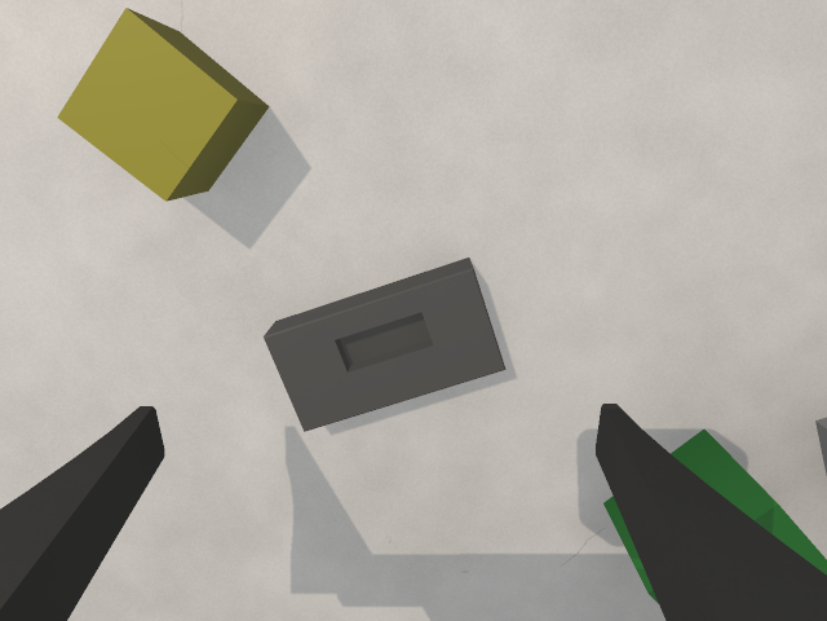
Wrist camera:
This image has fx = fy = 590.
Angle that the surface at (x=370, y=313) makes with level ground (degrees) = 0 degrees
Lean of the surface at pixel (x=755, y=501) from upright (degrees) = 0 degrees
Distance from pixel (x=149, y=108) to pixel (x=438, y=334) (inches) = 3.8 inches
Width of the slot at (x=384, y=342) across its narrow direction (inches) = 0.4 inches
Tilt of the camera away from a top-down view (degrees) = 16 degrees
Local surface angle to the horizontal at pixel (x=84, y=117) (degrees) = 0 degrees
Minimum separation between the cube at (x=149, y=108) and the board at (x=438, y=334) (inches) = 1.8 inches
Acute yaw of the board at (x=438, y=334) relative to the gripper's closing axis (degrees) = 18 degrees
